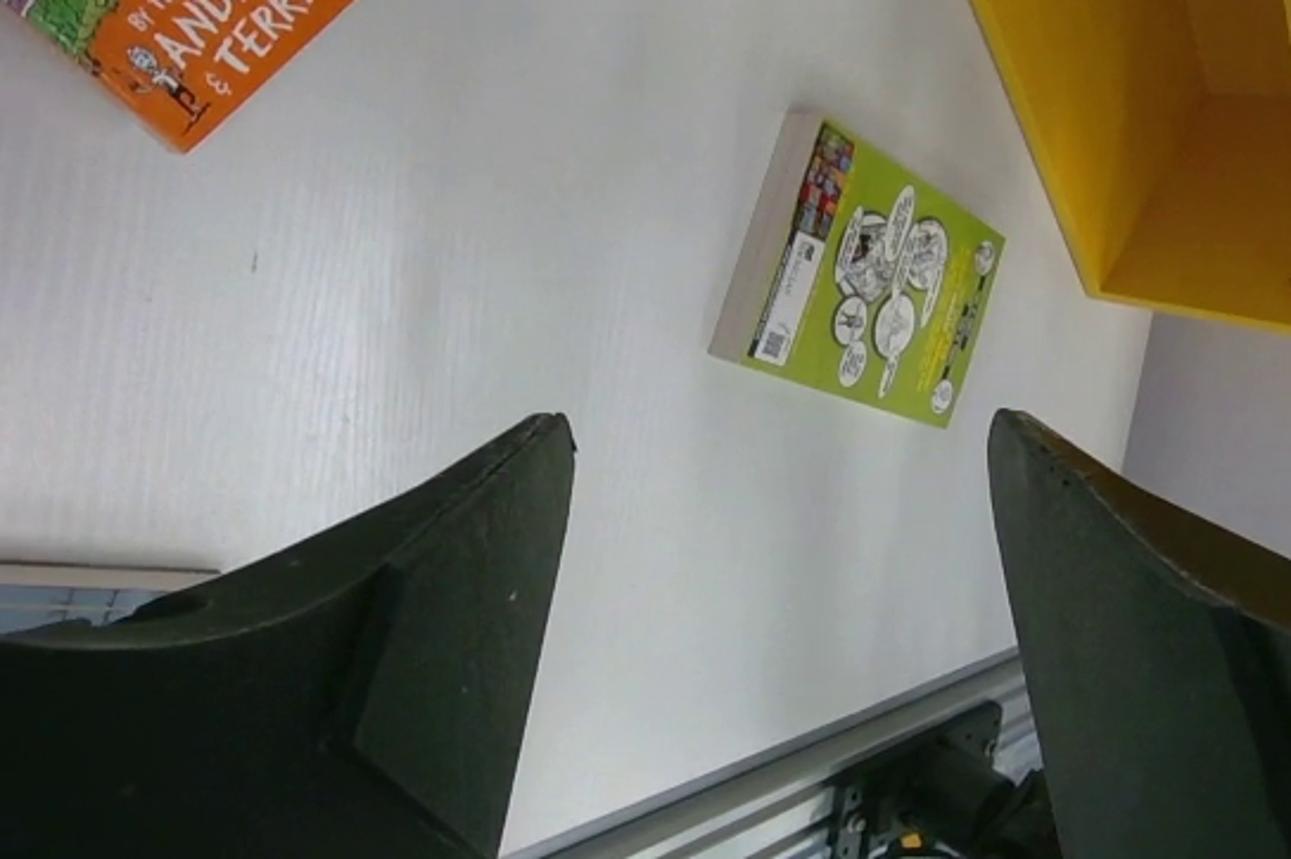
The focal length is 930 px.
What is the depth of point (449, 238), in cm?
35.8
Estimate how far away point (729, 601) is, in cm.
51.0
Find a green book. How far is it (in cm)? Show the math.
Location: (862, 278)
Opposite edges: (828, 390), (901, 167)
Span in pixels = sqrt((901 - 828)^2 + (390 - 167)^2) = 235 px
True span: about 12.9 cm
Depth = focal length * true span / span in pixels = 930 * 12.9 / 235 = 51.1 cm
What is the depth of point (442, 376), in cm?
36.7
